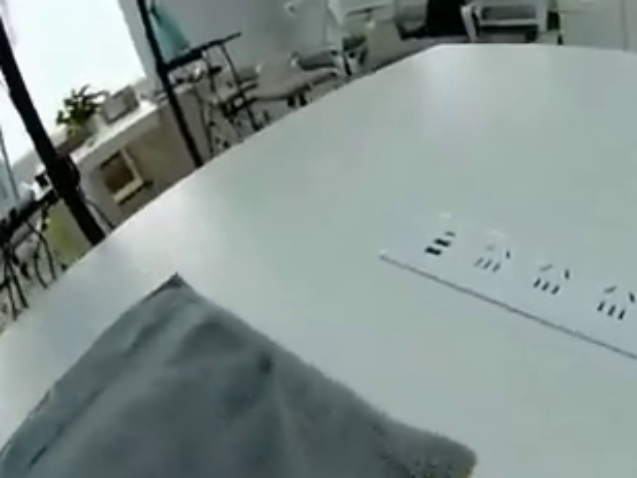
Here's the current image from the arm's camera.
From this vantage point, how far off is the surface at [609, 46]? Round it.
72 inches
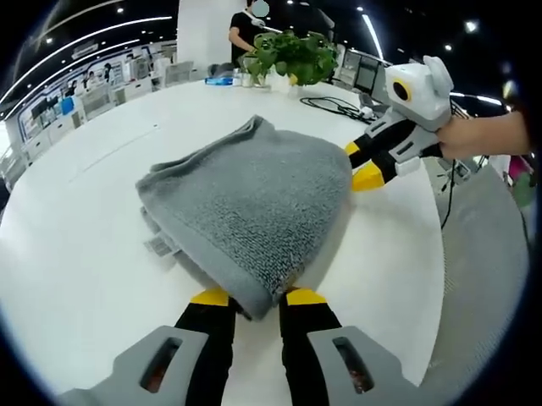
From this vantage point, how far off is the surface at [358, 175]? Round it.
7 inches
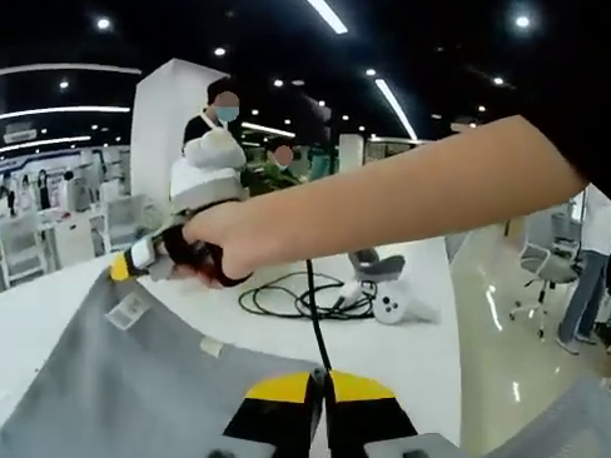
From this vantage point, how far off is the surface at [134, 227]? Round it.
95 inches
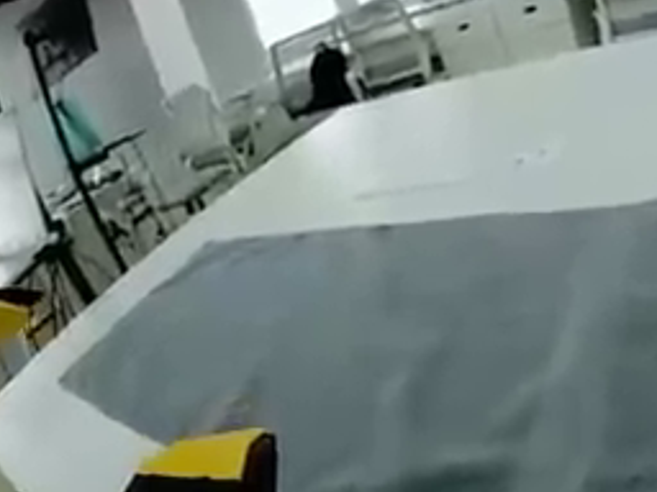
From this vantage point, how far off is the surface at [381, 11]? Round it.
118 inches
